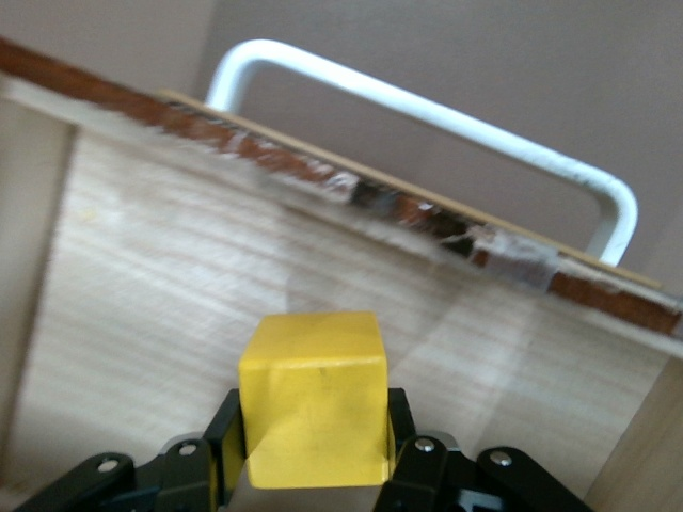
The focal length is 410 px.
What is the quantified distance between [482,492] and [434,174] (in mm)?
229

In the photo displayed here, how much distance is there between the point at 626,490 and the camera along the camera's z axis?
198 millimetres

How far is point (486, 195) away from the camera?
0.976 feet

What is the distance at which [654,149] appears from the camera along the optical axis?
0.929 ft

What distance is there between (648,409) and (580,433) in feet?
0.109

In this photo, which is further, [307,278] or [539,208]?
[539,208]

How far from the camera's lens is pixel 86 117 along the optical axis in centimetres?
11.6

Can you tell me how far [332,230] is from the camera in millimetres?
189

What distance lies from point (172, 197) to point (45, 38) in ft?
0.662

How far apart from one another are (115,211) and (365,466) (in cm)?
15.6

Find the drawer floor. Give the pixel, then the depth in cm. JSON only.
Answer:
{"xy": [191, 267], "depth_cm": 19.6}

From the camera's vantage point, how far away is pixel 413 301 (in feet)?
0.639

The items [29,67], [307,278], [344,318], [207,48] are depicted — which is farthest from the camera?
[207,48]

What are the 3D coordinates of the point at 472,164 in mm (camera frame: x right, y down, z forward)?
(91, -66, 292)

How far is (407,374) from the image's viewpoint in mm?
203

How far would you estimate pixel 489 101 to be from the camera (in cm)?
28.1

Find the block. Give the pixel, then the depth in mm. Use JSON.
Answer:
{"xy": [313, 397], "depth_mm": 137}

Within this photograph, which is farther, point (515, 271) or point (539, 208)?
point (539, 208)

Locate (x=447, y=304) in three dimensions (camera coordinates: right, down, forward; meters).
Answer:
(0.049, 0.022, 0.194)
